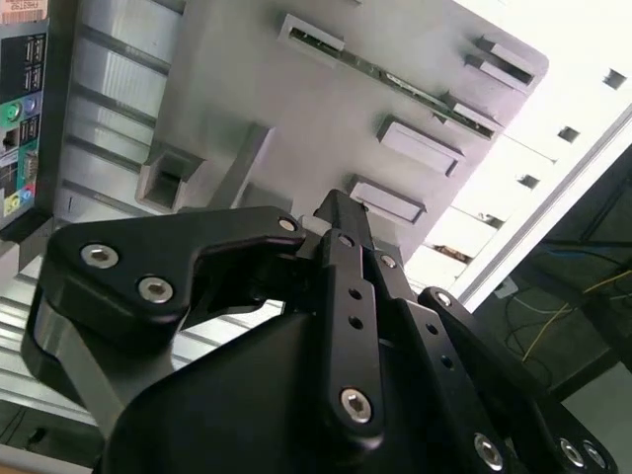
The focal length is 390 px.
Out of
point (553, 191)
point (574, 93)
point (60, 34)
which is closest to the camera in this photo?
point (60, 34)

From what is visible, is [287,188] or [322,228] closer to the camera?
[322,228]

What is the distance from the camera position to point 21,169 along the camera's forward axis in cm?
26.2

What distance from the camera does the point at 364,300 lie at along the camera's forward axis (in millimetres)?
95

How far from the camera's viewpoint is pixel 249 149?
232 millimetres

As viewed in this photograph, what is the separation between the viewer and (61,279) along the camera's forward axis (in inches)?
2.69

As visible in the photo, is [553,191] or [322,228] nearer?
[322,228]

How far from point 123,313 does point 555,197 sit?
320 mm

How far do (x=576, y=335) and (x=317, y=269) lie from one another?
69.81 inches

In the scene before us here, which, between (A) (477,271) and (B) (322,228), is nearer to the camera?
(B) (322,228)

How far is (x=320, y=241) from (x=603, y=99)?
245 millimetres

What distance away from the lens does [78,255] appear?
71 mm

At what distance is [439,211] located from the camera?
11.71 inches

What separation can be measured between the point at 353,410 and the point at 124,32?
0.270 metres

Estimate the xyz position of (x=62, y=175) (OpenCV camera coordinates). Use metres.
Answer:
(-0.191, -0.045, 0.294)

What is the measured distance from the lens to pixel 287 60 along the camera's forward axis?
0.245 metres

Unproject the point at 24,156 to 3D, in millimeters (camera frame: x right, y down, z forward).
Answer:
(-194, -52, 258)

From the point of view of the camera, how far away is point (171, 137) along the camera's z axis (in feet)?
0.904

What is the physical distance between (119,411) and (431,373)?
0.189 feet

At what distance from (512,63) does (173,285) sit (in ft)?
0.740

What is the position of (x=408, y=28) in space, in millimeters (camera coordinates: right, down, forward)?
(56, -123, 231)

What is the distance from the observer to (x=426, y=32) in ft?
0.762

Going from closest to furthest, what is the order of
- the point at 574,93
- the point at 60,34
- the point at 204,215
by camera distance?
the point at 204,215
the point at 60,34
the point at 574,93
